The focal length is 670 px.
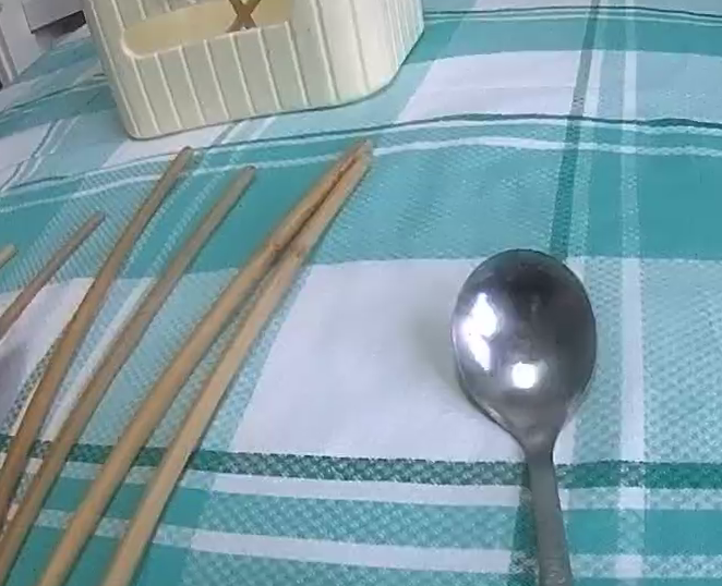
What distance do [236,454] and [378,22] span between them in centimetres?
22.4

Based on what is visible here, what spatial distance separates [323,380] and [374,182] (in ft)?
0.321

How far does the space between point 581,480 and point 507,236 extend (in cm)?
9.4

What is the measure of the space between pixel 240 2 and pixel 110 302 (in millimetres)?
150

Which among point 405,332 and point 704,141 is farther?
point 704,141

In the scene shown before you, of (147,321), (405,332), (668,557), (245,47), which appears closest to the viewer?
(668,557)

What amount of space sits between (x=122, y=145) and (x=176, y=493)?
258 mm

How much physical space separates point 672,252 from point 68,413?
19.5 cm

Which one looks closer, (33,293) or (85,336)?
(85,336)

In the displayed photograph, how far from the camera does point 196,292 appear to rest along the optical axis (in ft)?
0.746

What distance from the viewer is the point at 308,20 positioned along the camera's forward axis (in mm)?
292

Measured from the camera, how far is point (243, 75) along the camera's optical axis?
12.56 inches

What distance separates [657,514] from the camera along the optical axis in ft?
0.410

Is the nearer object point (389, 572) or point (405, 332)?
point (389, 572)

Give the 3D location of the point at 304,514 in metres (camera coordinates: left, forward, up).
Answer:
(0.014, 0.149, -0.050)

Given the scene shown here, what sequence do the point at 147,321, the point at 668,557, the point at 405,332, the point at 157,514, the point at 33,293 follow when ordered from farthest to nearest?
the point at 33,293, the point at 147,321, the point at 405,332, the point at 157,514, the point at 668,557

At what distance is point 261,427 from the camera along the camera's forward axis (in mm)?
173

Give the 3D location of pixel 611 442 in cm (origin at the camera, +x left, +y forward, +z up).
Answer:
(-5.6, 14.1, -3.3)

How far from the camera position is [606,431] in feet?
0.473

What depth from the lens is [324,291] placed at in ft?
0.687

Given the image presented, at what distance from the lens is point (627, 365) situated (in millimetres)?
158

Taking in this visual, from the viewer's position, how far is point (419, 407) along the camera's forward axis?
16.4 cm

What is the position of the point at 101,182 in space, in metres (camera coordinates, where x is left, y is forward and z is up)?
(0.136, 0.329, 0.061)
